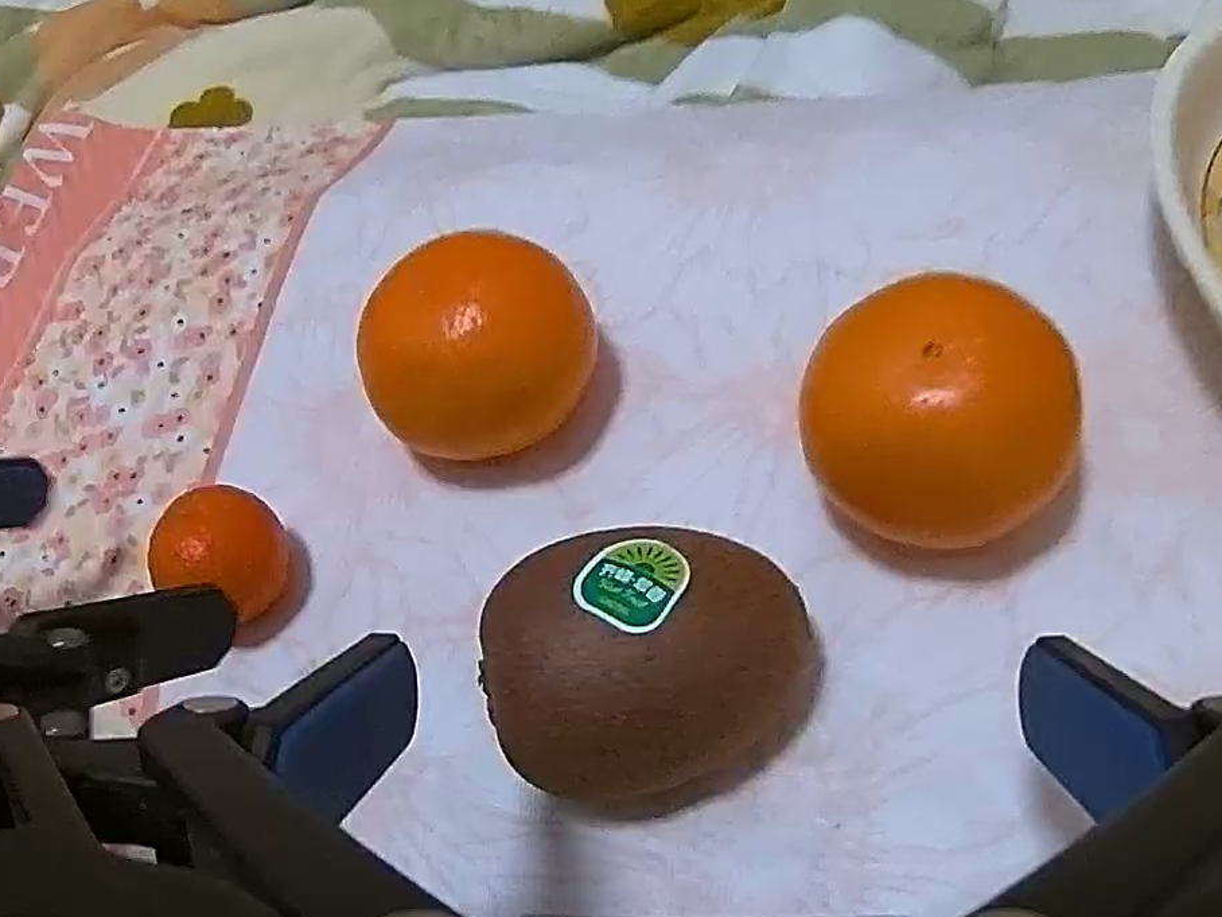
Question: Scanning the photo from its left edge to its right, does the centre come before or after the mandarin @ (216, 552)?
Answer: after

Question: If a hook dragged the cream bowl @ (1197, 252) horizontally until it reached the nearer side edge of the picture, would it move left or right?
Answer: right

